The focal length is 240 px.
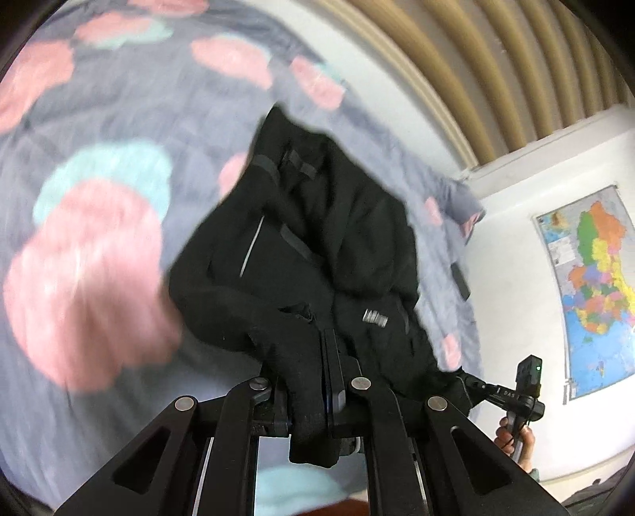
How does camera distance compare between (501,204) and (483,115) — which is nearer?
(483,115)

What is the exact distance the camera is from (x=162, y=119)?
265 millimetres

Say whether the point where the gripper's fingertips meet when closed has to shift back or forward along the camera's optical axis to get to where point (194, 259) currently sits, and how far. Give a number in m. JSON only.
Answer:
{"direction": "forward", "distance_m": 0.112}

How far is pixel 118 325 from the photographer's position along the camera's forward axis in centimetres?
17.9

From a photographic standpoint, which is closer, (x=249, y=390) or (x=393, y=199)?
(x=249, y=390)

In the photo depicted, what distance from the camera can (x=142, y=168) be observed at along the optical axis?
234mm

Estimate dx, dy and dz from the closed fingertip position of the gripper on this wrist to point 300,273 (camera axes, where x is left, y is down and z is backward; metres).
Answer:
(0.017, -0.029, -0.218)

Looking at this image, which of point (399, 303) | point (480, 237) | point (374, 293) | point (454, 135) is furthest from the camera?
point (480, 237)

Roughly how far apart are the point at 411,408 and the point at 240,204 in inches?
11.95

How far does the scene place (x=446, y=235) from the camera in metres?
0.954

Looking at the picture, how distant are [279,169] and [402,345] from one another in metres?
0.405

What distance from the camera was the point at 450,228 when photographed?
0.973m

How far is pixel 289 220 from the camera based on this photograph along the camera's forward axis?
345 mm

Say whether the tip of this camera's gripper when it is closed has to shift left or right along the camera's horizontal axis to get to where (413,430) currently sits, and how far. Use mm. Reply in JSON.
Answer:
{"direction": "right", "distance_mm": 32}

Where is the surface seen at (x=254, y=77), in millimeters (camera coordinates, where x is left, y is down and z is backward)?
(134, -444, -426)

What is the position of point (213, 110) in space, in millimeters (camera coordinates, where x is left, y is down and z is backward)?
(171, -275, -333)

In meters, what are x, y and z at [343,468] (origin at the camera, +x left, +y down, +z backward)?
(-0.048, 0.301, -0.278)

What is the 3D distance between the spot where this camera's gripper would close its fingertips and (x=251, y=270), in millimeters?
184

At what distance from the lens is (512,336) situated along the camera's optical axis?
2.631ft

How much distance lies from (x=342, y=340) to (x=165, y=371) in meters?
0.261

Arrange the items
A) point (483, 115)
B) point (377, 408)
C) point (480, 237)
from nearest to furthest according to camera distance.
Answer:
point (377, 408), point (483, 115), point (480, 237)

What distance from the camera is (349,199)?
1.237ft

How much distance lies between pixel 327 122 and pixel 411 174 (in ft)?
1.448

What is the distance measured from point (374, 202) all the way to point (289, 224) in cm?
17.2

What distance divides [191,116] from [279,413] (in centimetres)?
41.6

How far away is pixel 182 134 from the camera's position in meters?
0.286

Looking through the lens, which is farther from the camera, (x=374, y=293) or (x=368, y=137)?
(x=368, y=137)
